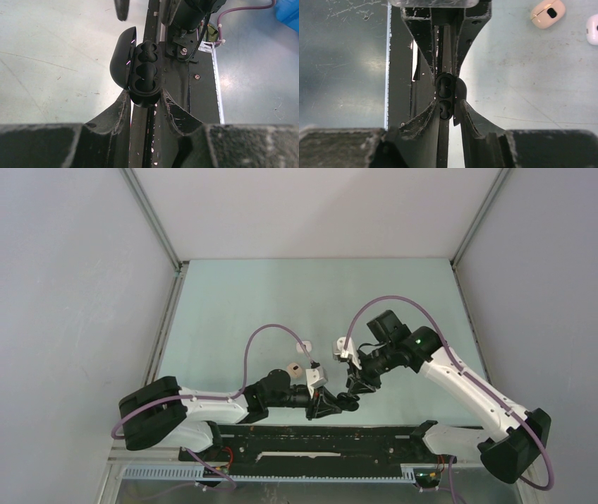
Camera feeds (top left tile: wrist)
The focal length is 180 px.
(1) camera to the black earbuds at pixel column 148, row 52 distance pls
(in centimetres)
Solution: 13.9
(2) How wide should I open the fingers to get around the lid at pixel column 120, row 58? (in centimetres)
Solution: 1.4
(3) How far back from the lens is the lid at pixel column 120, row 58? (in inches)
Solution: 5.0
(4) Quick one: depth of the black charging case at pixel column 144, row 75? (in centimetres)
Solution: 12.7
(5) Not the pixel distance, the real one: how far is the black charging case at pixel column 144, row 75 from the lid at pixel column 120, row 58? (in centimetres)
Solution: 2.0
